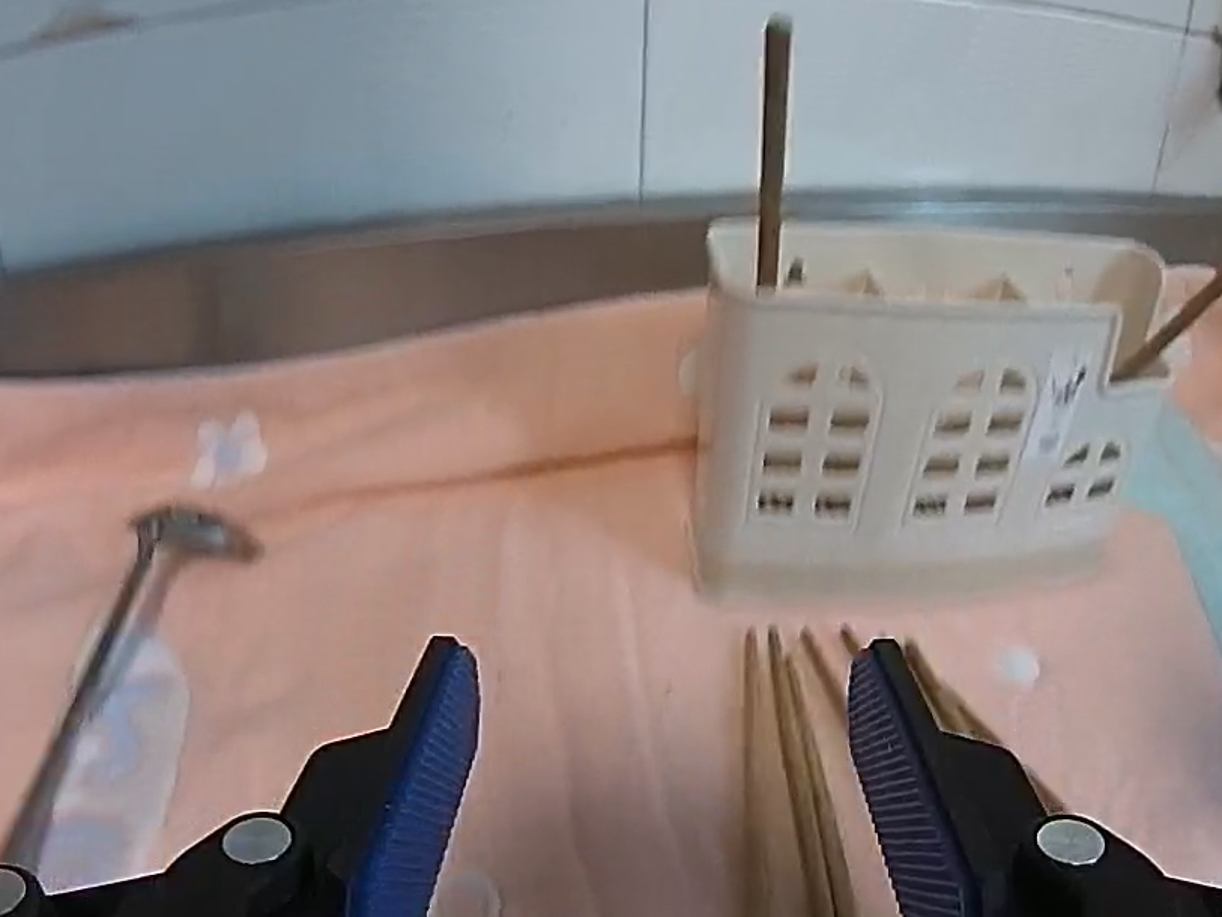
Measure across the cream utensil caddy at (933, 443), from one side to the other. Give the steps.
Physical span ≈ 15.0 cm
Opposite edges: (929, 594), (940, 230)
Apparent span = sqrt((940 - 929)^2 + (594 - 230)^2) = 364 px
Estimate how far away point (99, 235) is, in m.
0.378
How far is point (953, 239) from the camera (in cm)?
35.5
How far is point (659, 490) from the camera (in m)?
0.432
